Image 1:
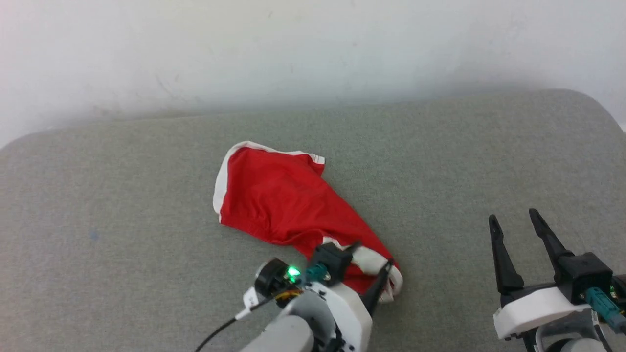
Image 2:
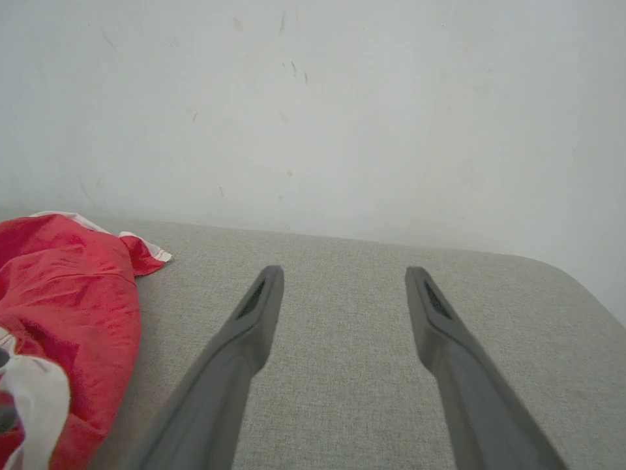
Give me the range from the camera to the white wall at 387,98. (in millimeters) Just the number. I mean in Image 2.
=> 484
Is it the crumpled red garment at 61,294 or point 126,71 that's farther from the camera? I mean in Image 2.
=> point 126,71
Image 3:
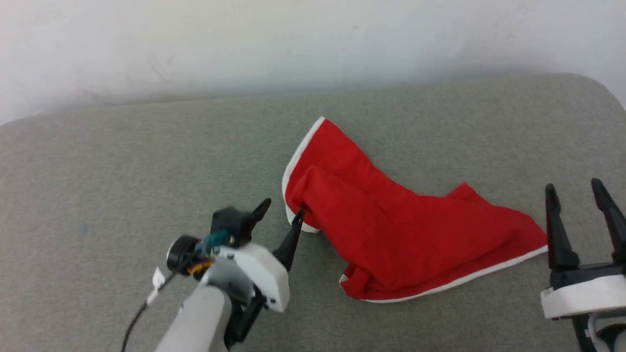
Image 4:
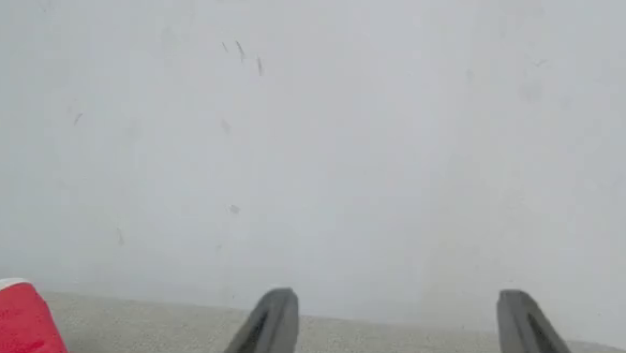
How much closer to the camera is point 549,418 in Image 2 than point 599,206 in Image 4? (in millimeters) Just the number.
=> 311
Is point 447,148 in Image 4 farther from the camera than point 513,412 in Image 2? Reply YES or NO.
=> YES
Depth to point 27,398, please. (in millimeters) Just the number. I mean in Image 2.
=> 163
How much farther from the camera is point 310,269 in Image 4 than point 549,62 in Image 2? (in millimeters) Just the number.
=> 169
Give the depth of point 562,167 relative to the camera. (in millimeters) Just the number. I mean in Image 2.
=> 479
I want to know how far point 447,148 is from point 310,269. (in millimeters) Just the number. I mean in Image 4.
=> 201
